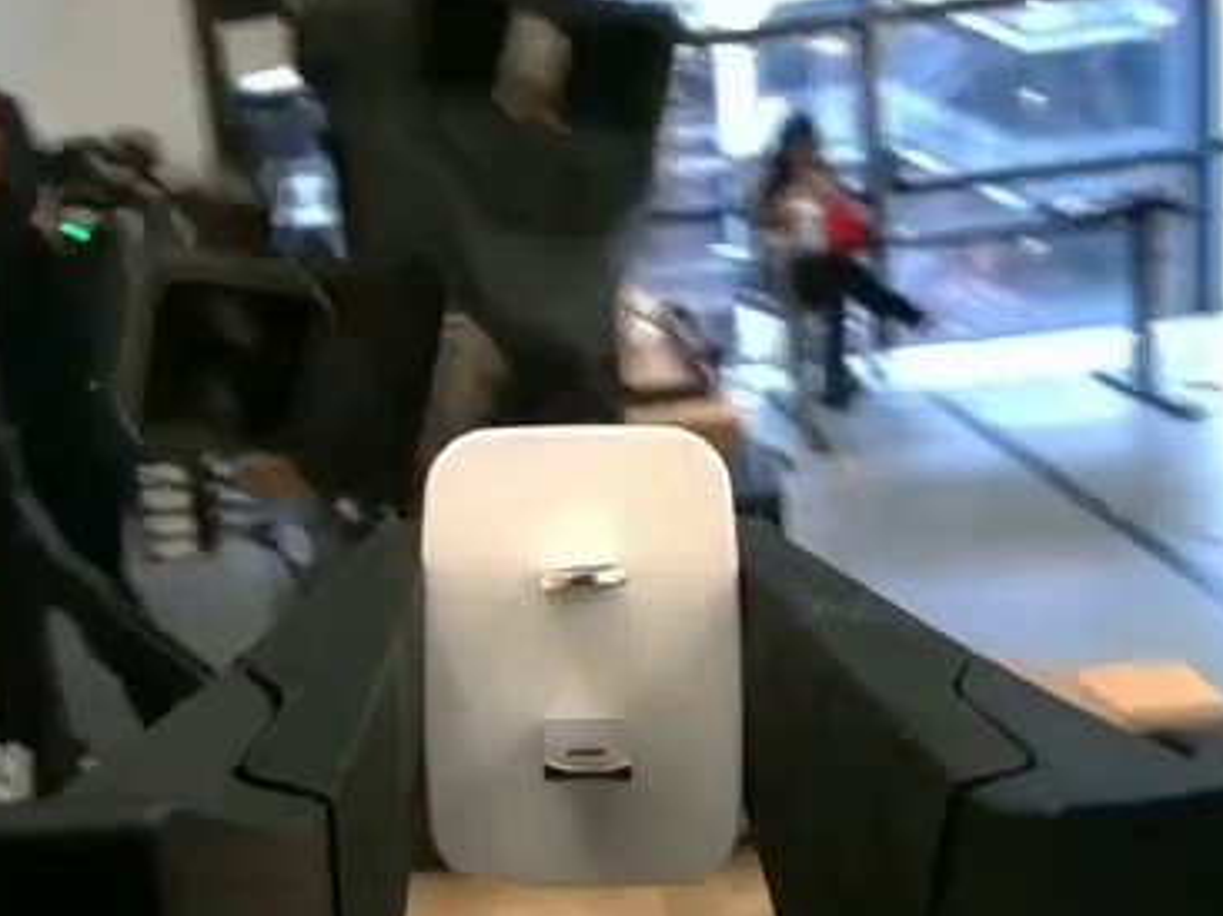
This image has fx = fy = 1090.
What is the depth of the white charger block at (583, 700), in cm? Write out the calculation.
Actual size: about 4.0 cm
Edges: (583, 426), (583, 884)
Apparent size = 884 - 426 = 458 px
Distance = focal length * actual size / apparent size = 1090 * 4.0 / 458 = 9.5 cm
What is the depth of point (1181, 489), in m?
2.995
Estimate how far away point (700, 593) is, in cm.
9.5
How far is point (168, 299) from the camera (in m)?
0.237
